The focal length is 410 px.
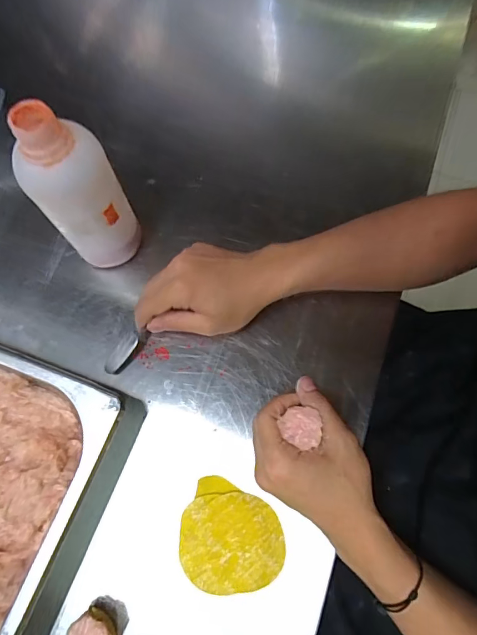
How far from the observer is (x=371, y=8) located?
2.169 metres

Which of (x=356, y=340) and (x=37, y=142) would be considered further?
(x=356, y=340)

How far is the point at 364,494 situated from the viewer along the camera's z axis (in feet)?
1.067

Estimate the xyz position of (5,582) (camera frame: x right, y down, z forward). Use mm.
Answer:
(-186, 212, 320)

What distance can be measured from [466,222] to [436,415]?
0.629 ft

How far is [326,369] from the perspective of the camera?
41.5 centimetres

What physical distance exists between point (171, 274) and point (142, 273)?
0.093m

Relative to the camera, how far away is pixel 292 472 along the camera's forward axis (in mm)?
318

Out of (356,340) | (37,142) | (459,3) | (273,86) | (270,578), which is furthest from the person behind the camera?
(273,86)

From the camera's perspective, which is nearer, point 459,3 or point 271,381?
point 271,381

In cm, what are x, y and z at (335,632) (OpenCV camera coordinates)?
(9.9, 32.3, 41.0)

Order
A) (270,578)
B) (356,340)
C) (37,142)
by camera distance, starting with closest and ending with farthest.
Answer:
(37,142)
(270,578)
(356,340)

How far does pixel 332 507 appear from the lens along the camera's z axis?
1.047 feet

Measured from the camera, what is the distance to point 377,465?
43.1 cm

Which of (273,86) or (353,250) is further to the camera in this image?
(273,86)

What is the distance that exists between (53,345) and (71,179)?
17.8 centimetres

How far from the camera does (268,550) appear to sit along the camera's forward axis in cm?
36.2

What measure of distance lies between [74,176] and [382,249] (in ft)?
0.925

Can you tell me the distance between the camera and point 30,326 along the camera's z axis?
0.432 meters

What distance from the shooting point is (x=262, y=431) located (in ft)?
1.091

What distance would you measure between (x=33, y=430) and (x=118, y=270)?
183 mm

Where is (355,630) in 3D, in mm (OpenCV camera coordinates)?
(123, 329, 421)

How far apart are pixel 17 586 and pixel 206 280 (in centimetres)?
29.6
